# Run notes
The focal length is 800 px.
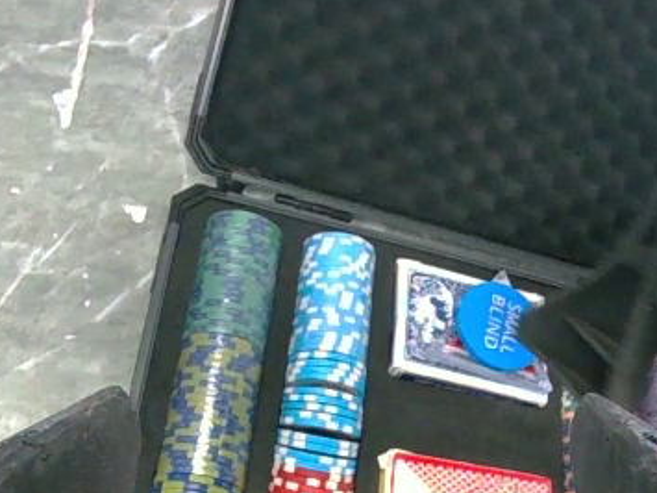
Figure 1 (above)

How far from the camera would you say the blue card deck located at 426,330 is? About 41.2 centimeters.
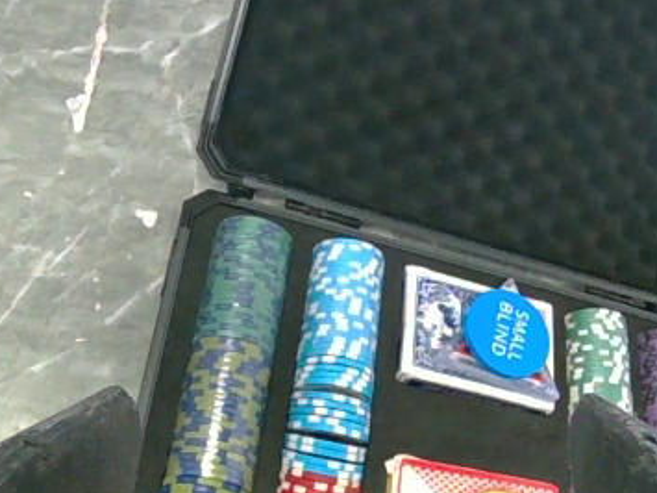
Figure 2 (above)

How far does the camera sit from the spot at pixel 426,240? About 45.7 centimeters.
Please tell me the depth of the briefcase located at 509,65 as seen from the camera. About 46.2 centimeters.
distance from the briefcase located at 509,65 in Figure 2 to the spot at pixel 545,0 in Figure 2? About 4.1 centimeters.
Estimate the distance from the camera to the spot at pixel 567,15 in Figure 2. About 46.1 centimeters.
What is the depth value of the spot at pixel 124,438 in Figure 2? About 14.1 centimeters.
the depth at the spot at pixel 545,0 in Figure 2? About 45.8 centimeters.
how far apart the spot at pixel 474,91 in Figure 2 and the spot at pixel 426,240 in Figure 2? About 8.9 centimeters.
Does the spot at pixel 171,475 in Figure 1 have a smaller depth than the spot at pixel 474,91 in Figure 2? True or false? True.
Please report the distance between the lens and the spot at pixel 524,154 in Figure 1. About 47.2 centimeters.
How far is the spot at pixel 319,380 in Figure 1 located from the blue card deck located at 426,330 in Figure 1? About 7.1 centimeters.
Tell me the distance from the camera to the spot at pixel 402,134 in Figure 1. About 45.6 centimeters.
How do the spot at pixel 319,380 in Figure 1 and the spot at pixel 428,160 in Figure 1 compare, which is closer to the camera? The spot at pixel 319,380 in Figure 1.
